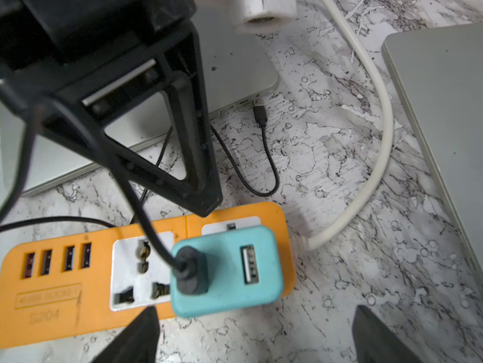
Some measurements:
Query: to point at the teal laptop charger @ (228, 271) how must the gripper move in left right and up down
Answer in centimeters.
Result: Left: 1.1 cm, up: 2.0 cm.
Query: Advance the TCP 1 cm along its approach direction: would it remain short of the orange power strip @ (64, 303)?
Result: Yes.
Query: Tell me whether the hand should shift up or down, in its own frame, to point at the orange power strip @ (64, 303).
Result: Down.
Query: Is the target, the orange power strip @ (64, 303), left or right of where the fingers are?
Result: Left.
